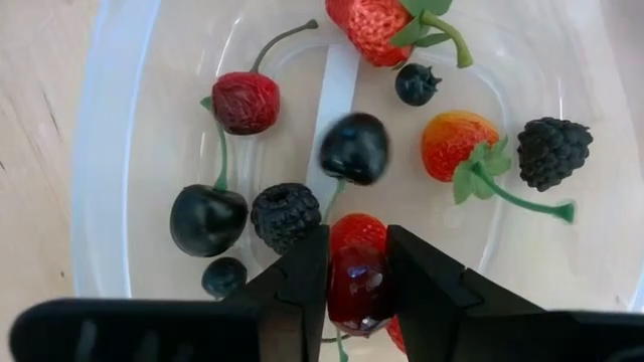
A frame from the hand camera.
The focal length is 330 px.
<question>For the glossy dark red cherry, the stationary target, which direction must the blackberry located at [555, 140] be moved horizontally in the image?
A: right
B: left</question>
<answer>B</answer>
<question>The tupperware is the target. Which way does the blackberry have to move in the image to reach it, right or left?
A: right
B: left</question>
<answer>B</answer>
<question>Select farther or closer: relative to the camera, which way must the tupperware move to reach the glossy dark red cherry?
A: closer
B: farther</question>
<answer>A</answer>
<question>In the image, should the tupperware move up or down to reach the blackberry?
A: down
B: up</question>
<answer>A</answer>
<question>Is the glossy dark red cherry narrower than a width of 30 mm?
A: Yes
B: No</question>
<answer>A</answer>
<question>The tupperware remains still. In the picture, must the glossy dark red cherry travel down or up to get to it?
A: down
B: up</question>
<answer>B</answer>
